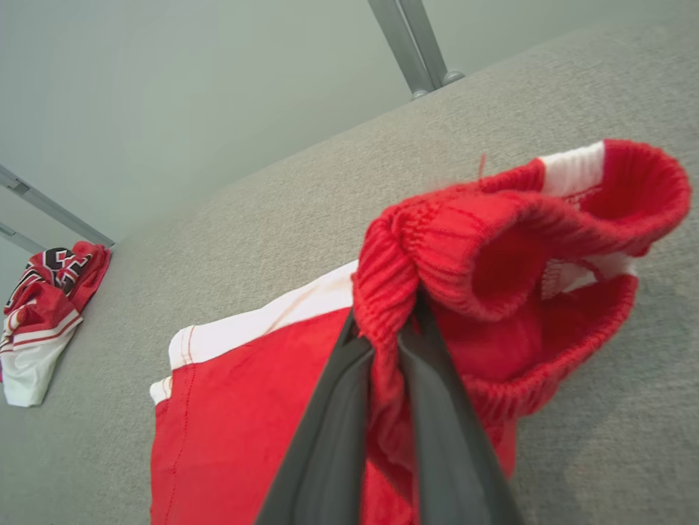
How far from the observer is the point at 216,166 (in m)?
0.77

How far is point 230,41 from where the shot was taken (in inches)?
22.43

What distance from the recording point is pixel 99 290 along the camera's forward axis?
47.0 cm

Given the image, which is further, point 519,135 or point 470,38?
point 470,38

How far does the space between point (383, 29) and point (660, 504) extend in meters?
0.61

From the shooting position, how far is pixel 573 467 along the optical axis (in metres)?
0.12

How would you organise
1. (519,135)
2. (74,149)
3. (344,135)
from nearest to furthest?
(519,135) < (344,135) < (74,149)

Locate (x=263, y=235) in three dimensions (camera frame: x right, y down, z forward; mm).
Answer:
(-74, -24, 320)

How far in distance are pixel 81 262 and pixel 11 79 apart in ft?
1.45

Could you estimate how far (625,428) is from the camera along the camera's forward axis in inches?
4.70

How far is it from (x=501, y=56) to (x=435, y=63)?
0.336ft

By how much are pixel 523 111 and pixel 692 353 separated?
18.2cm

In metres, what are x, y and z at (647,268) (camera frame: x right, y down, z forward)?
(0.127, 0.003, 0.142)

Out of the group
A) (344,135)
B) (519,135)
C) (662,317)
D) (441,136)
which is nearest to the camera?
(662,317)

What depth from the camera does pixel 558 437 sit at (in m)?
0.13

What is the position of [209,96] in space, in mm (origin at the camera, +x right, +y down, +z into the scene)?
(-247, -293, 645)

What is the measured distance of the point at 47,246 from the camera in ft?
2.93

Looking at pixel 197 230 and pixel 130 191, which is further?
pixel 130 191

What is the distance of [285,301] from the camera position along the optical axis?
237 millimetres

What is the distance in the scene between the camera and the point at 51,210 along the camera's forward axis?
90.5 cm

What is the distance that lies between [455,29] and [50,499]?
70.7 centimetres

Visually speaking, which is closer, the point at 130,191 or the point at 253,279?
the point at 253,279

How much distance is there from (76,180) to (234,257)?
29.32 inches
